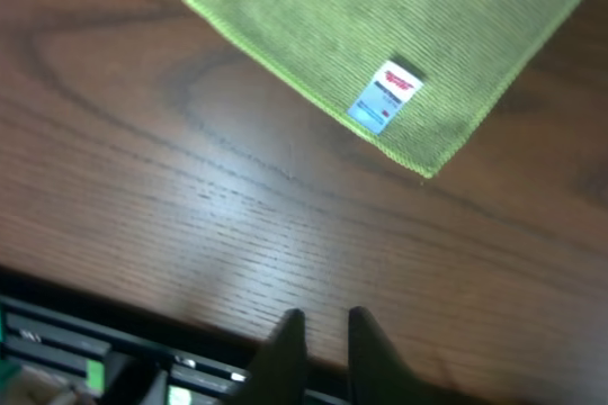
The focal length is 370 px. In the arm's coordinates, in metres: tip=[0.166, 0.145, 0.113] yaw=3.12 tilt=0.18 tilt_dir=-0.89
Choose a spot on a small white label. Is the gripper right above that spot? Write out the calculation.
Small white label: pixel (394, 86)
Spot straight below the gripper: (349, 198)
Gap right in the picture: about 0.023 m
Gap up in the picture: about 0.065 m
Picture right, in the arm's axes = (cos(yaw), sin(yaw)) = (cos(3.12), sin(3.12)) = (-1.000, 0.022)
Picture up, in the arm's axes = (-sin(yaw), cos(yaw)) = (-0.022, -1.000)
Move = gap right * picture right + gap up * picture up = 0.023 * (-1.000, 0.022) + 0.065 * (-0.022, -1.000) = (-0.024, -0.064) m
Target = tip + move = (0.166, 0.145) + (-0.024, -0.064) = (0.142, 0.081) m
Distance to move = sqrt((-0.024)^2 + (-0.064)^2) = 0.068 m
Lined up (within 0.02 m)? 0.068 >= 0.02, so no
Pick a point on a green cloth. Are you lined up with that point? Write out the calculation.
Green cloth: pixel (464, 43)
Spot straight below the gripper: (349, 198)
Gap right in the picture: about 0.055 m
Gap up in the picture: about 0.085 m
Picture right, in the arm's axes = (cos(yaw), sin(yaw)) = (cos(3.12), sin(3.12)) = (-1.000, 0.022)
Picture up, in the arm's axes = (-sin(yaw), cos(yaw)) = (-0.022, -1.000)
Move = gap right * picture right + gap up * picture up = 0.055 * (-1.000, 0.022) + 0.085 * (-0.022, -1.000) = (-0.057, -0.084) m
Target = tip + move = (0.166, 0.145) + (-0.057, -0.084) = (0.109, 0.061) m
Distance to move = sqrt((-0.057)^2 + (-0.084)^2) = 0.102 m
Lined up (within 0.02 m)? 0.102 >= 0.02, so no
